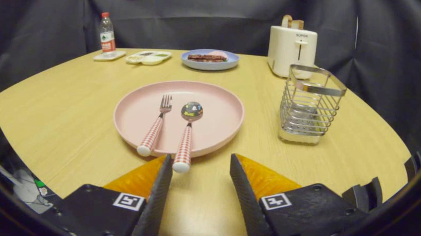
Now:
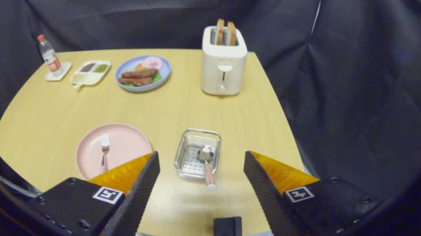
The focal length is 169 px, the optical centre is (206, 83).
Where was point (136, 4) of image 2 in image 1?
[200, 11]
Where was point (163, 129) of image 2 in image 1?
[243, 98]
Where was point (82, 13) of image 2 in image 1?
[142, 13]
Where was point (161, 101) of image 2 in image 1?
[234, 80]
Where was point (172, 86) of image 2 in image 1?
[241, 71]
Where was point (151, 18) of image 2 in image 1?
[213, 25]
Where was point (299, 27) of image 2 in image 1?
[342, 41]
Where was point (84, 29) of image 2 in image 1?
[141, 30]
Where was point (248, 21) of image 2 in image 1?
hidden
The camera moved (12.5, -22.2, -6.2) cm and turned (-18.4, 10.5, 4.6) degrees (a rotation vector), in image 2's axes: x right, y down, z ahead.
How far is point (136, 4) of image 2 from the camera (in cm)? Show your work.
Same point in image 1: (200, 11)
Lens distortion: too large to triangulate
Depth by eye: about 67.3 cm
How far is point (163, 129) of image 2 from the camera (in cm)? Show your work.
Same point in image 1: (243, 98)
Lens distortion: too large to triangulate
Depth by eye: about 41.9 cm
